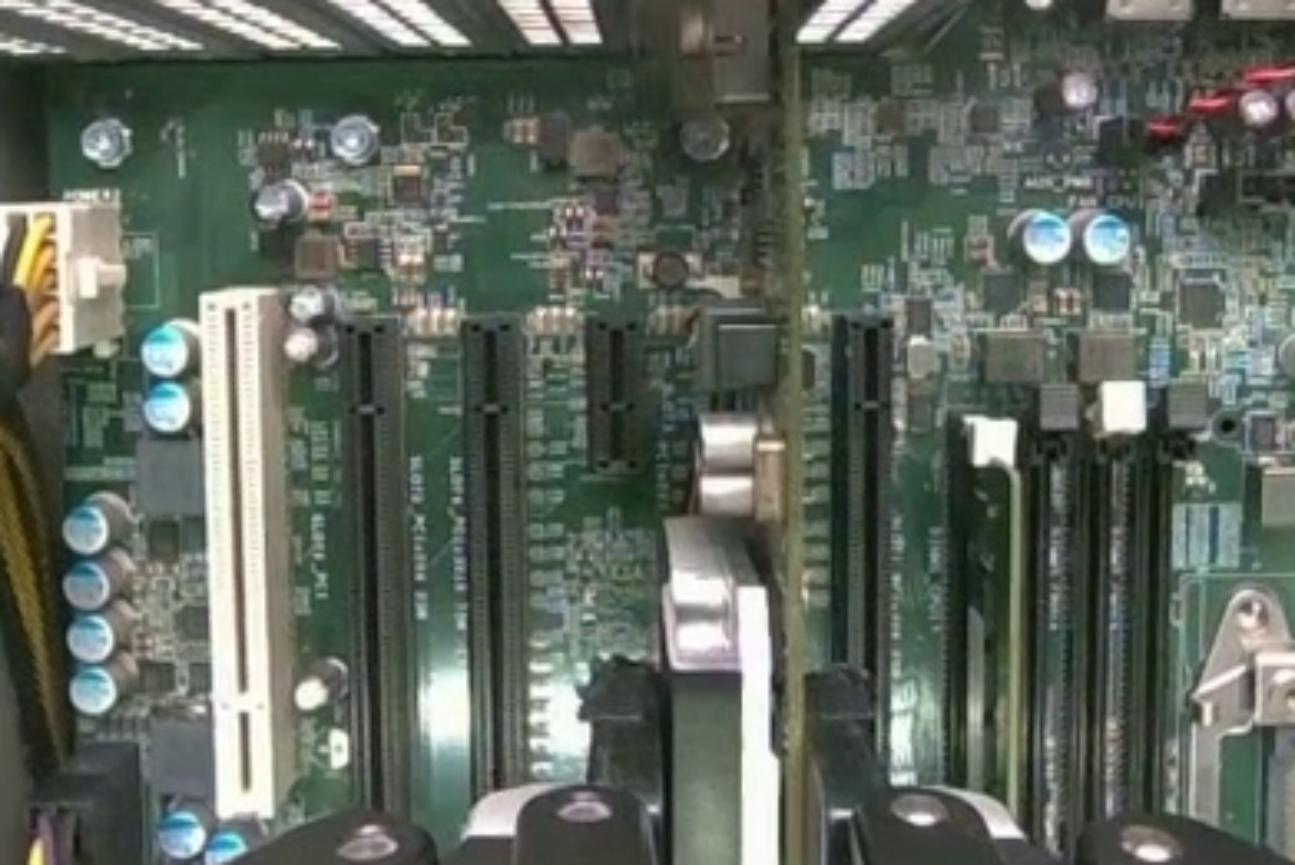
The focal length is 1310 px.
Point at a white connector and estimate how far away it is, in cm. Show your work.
Location: (84, 223)
Edges: (59, 203), (59, 349)
Span in the image = 349 - 203 = 146 px
Real span ≈ 2.2 cm
Depth = focal length × real span / span in the image = 1310 × 2.2 / 146 = 19.7 cm
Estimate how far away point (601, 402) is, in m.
0.215
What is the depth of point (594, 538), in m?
0.222
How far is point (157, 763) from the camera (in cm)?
22.1
